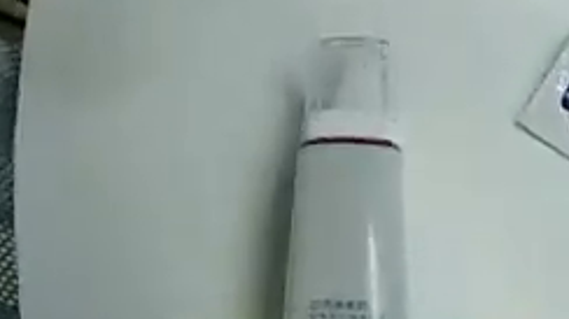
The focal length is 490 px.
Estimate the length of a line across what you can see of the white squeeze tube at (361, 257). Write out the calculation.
True size ~ 2.7 cm
Edges: (290, 257), (404, 257)
Size in pixels = 404 - 290 = 114 px
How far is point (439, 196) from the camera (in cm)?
15.5
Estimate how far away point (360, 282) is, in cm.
10.8
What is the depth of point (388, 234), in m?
0.118
